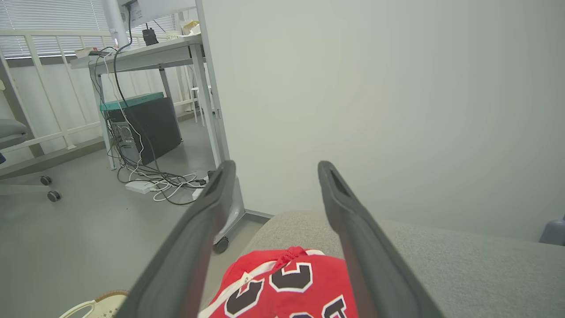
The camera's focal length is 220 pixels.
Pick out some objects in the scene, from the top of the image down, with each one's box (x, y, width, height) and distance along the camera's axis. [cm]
white desk: [71, 36, 150, 131]; 91.0 cm
teal box: [100, 92, 64, 19]; 160.9 cm
black computer tower: [105, 98, 76, 68]; 172.6 cm
white power strip: [125, 181, 31, 13]; 130.5 cm

